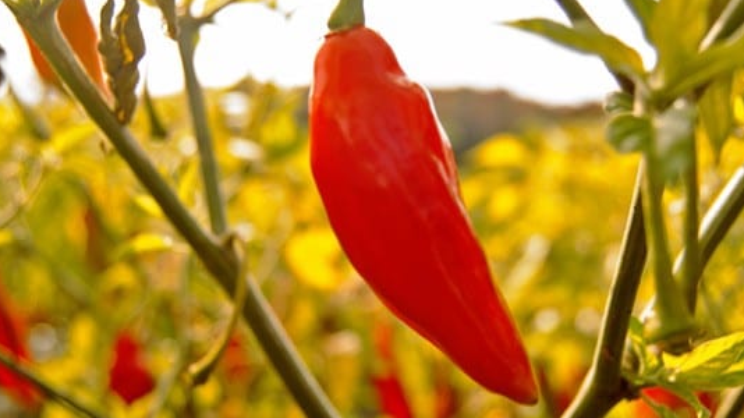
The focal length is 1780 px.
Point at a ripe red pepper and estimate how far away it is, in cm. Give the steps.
Position in the image: (407, 208)
Edge pixels: (326, 38), (510, 397)
Size in the image = sqrt((510 - 326)**2 + (397 - 38)**2) = 403 px
Physical size ~ 10.7 cm
Distance = focal length * physical size / size in the image = 1780 * 10.7 / 403 = 47.3 cm
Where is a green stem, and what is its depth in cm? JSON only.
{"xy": [251, 307], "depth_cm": 54.0}
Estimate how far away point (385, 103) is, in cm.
47.5
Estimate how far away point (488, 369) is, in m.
0.47
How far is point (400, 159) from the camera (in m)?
0.47
